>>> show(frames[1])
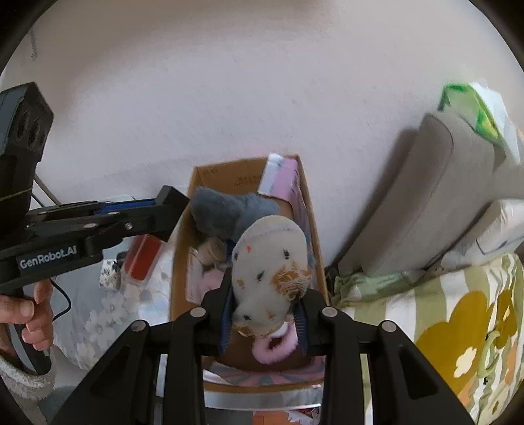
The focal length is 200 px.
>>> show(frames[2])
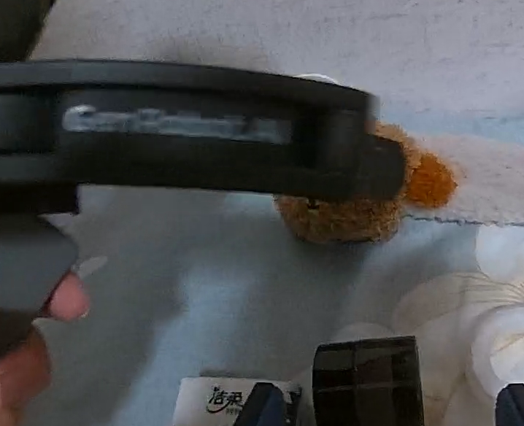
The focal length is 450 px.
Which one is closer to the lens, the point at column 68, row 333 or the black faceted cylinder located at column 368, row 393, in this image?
the black faceted cylinder located at column 368, row 393

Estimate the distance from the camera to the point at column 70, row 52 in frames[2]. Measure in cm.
26.0 cm

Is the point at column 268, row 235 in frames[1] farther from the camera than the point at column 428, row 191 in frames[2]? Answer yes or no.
no

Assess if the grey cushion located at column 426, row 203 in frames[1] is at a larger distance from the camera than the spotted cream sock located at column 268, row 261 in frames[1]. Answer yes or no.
yes

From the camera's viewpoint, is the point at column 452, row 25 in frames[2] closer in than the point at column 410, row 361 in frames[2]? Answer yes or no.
no

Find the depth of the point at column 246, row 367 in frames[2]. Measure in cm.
16.8 cm

